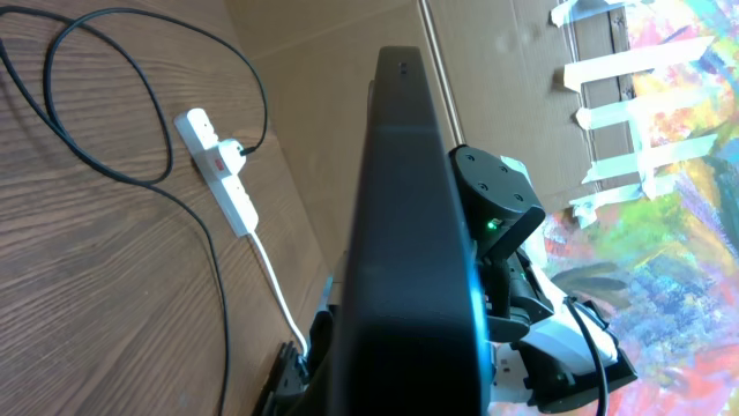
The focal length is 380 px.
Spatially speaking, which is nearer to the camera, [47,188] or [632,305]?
[47,188]

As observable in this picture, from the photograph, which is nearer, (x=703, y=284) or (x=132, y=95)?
(x=132, y=95)

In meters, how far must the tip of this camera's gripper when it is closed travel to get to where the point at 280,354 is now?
0.592

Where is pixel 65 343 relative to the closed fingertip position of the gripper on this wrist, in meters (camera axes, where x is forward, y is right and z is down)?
(0.199, -0.241, 0.073)

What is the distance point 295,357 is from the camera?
2.071 feet

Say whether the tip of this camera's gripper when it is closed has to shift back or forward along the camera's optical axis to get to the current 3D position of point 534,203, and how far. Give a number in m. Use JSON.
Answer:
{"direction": "forward", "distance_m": 0.138}

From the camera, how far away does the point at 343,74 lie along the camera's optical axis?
89.4cm

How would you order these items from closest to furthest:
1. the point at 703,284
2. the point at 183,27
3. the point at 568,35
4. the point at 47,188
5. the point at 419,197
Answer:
the point at 419,197
the point at 47,188
the point at 183,27
the point at 568,35
the point at 703,284

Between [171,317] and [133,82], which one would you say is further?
[133,82]

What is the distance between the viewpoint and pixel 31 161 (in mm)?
311

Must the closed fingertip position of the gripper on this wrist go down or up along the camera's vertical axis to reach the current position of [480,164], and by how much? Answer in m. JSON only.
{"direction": "up", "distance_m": 0.062}

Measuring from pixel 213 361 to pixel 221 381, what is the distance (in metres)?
0.029

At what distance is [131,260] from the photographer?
1.250 ft

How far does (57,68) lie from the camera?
0.362 m

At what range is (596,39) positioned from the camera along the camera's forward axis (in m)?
0.835

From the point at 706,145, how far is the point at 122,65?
1.189 meters

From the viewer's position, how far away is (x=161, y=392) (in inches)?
14.49

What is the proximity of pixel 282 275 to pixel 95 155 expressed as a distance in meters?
0.418

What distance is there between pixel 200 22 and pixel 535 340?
760mm

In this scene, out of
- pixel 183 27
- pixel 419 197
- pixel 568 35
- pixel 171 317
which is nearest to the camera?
pixel 419 197

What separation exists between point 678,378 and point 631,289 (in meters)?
0.334

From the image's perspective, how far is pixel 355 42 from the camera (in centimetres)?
87.0

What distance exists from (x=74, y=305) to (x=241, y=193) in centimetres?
31.9

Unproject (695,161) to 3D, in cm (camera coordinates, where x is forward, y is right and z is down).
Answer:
(90.1, 78.9, -11.5)

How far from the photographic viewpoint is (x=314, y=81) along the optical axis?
0.904 m

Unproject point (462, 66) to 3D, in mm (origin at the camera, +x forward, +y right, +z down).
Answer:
(869, 213, -330)

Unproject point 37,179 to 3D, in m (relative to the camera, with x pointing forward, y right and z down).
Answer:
(0.311, -0.279, -0.024)
